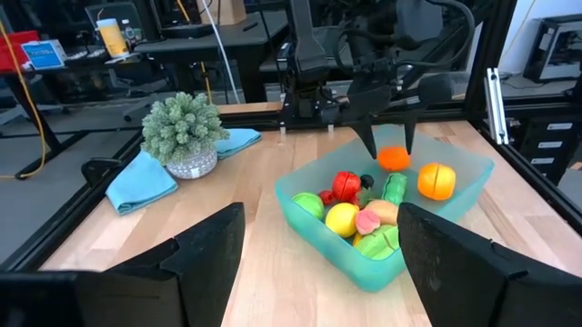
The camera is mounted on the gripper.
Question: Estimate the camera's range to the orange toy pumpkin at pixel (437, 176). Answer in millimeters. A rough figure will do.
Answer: Roughly 414 mm

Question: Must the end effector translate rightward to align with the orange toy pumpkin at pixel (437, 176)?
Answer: Yes

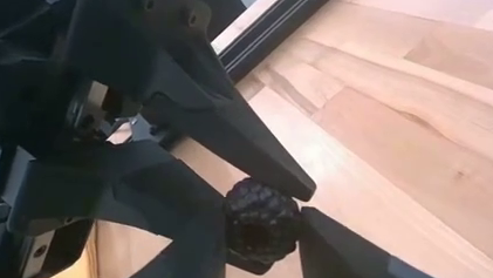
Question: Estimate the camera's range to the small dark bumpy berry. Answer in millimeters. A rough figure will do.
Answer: Roughly 103 mm

